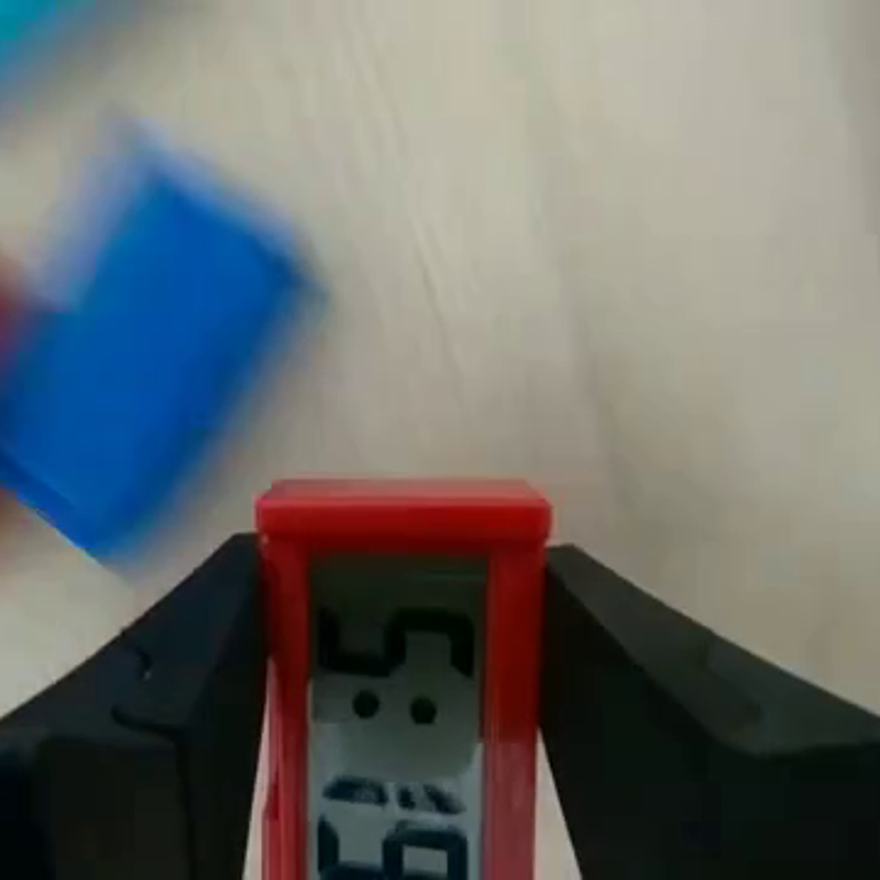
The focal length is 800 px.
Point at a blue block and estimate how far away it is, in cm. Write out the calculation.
Location: (130, 363)
Opposite edges: (55, 307), (226, 412)
Size in the image = √((226 − 55)² + (412 − 307)²) = 201 px
True size ≈ 3.7 cm
Distance = focal length × true size ÷ size in the image = 800 × 3.7 ÷ 201 = 14.7 cm
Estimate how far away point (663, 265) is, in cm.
13.2
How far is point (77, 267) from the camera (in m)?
0.142
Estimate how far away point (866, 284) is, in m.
0.125
